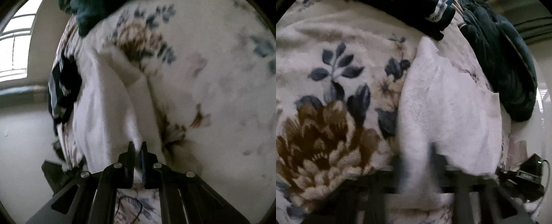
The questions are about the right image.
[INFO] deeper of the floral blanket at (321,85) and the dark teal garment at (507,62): The dark teal garment
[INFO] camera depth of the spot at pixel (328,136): 9.5 cm
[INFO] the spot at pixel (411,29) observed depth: 19.4 cm
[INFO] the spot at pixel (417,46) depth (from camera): 19.5 cm
